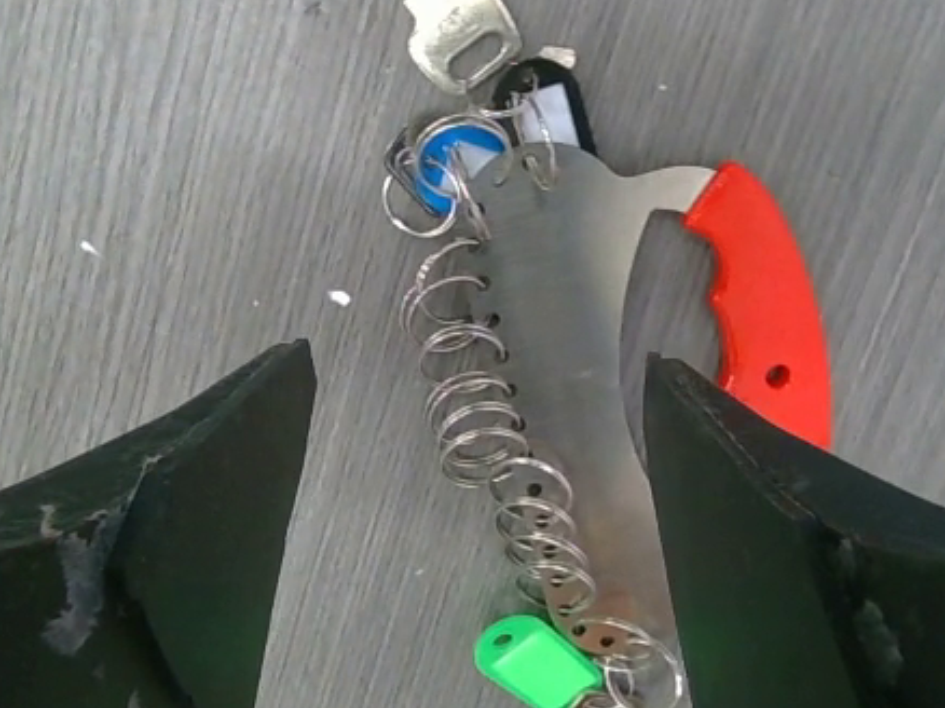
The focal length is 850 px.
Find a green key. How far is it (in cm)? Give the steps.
Position in the image: (525, 655)
Edge pixels: (513, 693), (561, 635)
Apparent span = sqrt((561 - 513)**2 + (693 - 635)**2) = 75 px
Physical span ~ 2.2 cm
Depth = focal length * physical span / apparent span = 850 * 2.2 / 75 = 24.9 cm
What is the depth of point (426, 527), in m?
0.231
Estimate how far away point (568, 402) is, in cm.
22.5
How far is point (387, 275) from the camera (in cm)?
21.3
